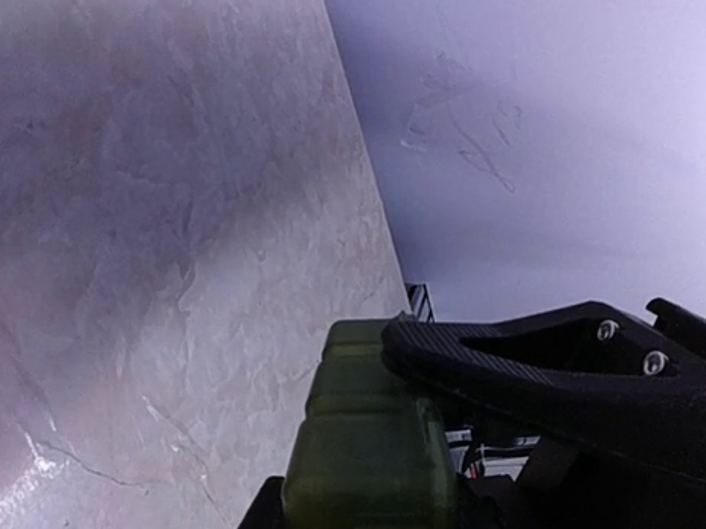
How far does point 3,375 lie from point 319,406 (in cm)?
13.6

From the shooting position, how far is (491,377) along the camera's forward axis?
9.7 cm

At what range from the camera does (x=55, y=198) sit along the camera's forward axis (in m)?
0.193

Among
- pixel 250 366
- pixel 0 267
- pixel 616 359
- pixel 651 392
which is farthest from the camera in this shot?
pixel 250 366

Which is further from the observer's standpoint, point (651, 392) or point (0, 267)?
point (0, 267)

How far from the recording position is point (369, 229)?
22.26 inches

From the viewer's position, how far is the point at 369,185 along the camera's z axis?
1.941 ft

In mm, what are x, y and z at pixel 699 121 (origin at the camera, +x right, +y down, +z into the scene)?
(432, -172, 558)

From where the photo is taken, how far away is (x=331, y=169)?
0.487 meters

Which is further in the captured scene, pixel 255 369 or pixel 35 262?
pixel 255 369

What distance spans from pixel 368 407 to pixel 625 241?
0.669 meters

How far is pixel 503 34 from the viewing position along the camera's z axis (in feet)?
1.902

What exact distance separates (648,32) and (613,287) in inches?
13.42

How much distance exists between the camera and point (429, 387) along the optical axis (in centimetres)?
9.7

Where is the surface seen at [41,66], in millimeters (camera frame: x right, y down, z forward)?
(-131, -81, 189)

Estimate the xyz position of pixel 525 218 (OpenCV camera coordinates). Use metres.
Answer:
(0.223, -0.058, 0.673)

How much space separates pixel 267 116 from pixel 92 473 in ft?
0.907

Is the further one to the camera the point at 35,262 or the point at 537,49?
the point at 537,49

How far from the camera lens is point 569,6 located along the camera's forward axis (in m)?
0.545

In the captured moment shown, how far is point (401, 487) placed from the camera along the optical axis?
6.9 centimetres

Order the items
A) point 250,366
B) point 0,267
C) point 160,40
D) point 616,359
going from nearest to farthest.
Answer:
point 616,359 → point 0,267 → point 160,40 → point 250,366

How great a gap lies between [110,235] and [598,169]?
585mm

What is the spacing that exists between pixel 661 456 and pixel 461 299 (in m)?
0.656
